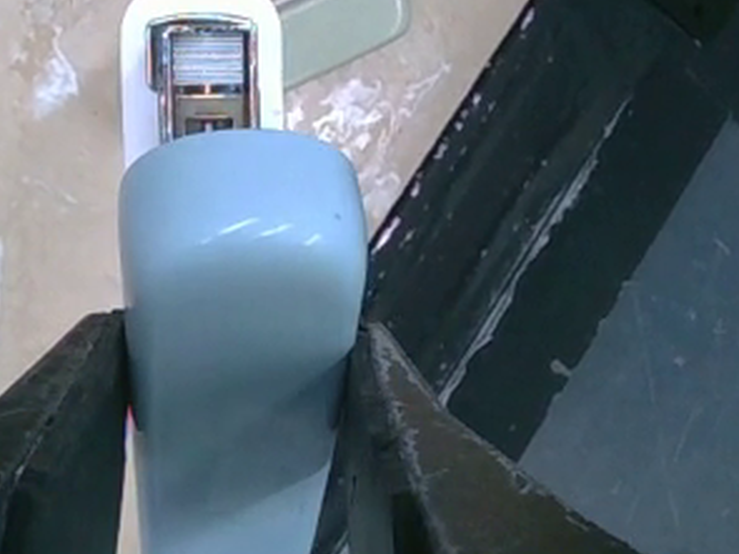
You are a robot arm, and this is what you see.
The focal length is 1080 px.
Q: What's the camera depth reading for point <492, 540>? [meters] Round it. Tell me briefly.
A: The camera is 0.08 m from point <492, 540>.
Q: the depth at point <33, 141>? [meters] Round it. Tell me briefly.
A: Its depth is about 0.38 m.
Q: camera distance: point <429, 447> less than point <279, 552>?
A: yes
Q: Depth reading at point <640, 535>? [meters] Round it. Tell me briefly.
A: It's roughly 0.52 m from the lens.
Q: how far away is point <492, 540> from point <266, 452>
[meters] Round it. Tell me briefly.
A: Around 0.07 m.
Q: Farther one, point <562, 470> or point <266, 452>? Tell me briefly.
A: Point <562, 470>, it's more distant.
Q: Point <279, 552> and point <429, 447>: distance? [meters] Round it. Tell me briefly.
A: I'd say 0.07 m.
